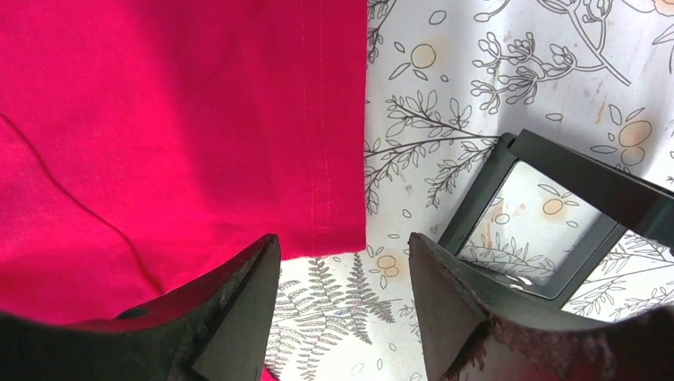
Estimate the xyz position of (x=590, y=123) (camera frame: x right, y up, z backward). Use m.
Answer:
(0.101, 0.027, -0.152)

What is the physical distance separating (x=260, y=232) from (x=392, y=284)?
6.9cm

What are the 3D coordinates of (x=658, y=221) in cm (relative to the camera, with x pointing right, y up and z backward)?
(7.2, -0.7, -8.4)

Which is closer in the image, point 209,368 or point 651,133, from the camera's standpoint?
point 209,368

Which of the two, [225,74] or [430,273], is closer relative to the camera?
[430,273]

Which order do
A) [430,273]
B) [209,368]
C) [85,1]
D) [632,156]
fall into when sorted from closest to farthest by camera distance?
1. [209,368]
2. [430,273]
3. [85,1]
4. [632,156]

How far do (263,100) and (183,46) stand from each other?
0.109 feet

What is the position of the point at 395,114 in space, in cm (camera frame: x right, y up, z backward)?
(2.3, 3.0, -15.1)

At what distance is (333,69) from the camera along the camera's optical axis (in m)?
0.142

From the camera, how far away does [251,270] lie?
108mm

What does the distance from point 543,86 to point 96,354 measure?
158 mm

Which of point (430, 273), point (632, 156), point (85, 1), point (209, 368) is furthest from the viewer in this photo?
point (632, 156)

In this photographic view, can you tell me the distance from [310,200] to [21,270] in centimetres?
13.7

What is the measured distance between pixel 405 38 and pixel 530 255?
0.380ft

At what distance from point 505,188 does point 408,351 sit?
0.345 feet

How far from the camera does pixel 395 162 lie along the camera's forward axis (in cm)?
16.0

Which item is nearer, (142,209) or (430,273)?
(430,273)

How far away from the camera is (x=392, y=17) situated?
5.35 inches

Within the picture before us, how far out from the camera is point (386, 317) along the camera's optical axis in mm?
198

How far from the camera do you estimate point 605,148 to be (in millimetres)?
156

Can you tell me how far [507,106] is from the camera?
0.149 metres

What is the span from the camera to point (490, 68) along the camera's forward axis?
0.468ft

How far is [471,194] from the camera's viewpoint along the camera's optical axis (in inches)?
6.41
